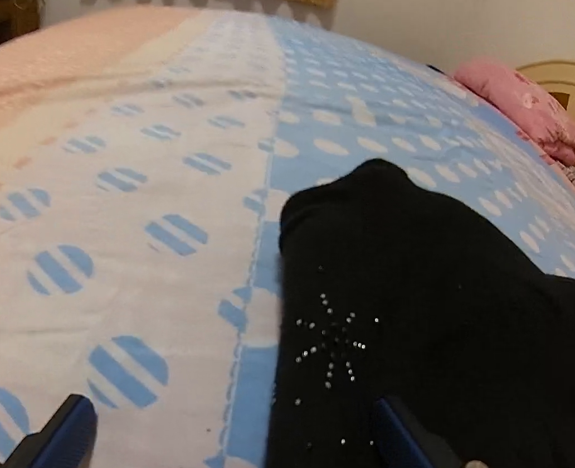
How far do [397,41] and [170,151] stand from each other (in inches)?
89.94

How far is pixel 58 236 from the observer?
0.137m

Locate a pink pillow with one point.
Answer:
[518, 105]

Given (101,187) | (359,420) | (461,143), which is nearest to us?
(359,420)

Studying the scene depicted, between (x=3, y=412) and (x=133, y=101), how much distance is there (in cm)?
27.0

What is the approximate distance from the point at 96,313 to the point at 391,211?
140 mm

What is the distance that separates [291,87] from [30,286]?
14.22 inches

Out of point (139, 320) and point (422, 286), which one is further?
point (422, 286)

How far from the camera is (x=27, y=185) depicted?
0.515 feet

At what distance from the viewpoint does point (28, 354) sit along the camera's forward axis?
0.093m

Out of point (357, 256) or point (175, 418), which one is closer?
point (175, 418)

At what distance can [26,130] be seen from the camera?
203 mm

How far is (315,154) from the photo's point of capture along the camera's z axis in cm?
26.3

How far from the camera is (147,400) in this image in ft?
0.326

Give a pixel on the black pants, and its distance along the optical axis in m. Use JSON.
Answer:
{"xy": [424, 345], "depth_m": 0.126}

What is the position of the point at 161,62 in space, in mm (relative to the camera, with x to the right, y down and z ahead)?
(-147, -230, 381)

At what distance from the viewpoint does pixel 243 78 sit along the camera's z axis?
1.234ft

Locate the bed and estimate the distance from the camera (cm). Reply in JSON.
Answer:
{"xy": [73, 211], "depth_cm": 15.2}

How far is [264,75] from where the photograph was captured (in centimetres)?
40.7

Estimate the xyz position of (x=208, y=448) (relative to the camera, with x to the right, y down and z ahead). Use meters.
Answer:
(-0.024, 0.070, 0.094)
